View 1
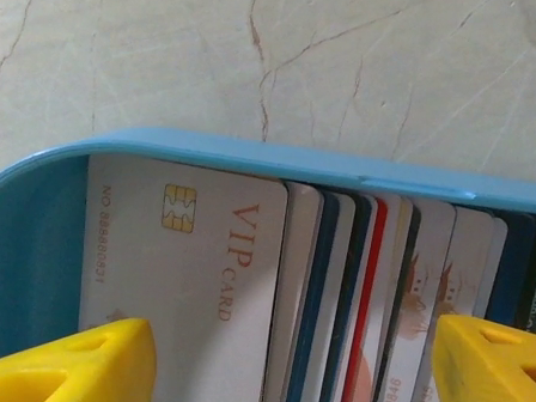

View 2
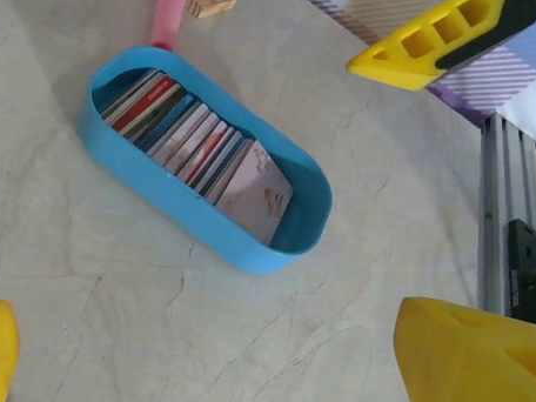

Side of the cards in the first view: right.
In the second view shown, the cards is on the left.
